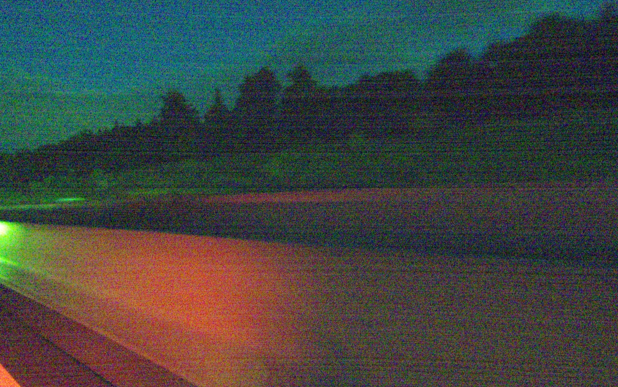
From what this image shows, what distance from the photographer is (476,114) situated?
203 ft

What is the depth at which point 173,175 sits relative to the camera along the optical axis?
57571 millimetres

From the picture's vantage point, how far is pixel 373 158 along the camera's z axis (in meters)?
34.4

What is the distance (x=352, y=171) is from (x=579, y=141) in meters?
15.9

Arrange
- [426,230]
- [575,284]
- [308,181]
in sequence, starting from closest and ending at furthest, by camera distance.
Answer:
[575,284] → [426,230] → [308,181]

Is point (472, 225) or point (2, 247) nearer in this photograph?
point (472, 225)

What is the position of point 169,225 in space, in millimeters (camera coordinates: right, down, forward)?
(-2502, 553, 7055)

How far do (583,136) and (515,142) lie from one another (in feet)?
13.0

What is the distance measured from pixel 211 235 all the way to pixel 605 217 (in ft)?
15.6

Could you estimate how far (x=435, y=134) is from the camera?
114 feet

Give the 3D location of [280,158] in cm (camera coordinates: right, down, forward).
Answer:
(-321, -380, 4479)

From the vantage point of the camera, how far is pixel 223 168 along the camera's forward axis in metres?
50.7

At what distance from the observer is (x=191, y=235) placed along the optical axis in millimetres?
6133

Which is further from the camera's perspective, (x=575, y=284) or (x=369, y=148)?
(x=369, y=148)

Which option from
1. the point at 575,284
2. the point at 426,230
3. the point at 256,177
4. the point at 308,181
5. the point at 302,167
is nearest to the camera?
the point at 575,284

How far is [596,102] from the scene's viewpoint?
131 ft

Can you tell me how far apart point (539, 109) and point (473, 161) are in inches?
975

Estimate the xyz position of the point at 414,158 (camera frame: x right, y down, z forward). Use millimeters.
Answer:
(8291, -2633, 31107)

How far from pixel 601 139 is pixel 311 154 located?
2514cm

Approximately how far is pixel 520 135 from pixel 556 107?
1786cm

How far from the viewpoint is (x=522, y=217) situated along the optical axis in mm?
3285

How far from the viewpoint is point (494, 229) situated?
3.33 metres

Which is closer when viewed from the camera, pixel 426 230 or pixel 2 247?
pixel 426 230
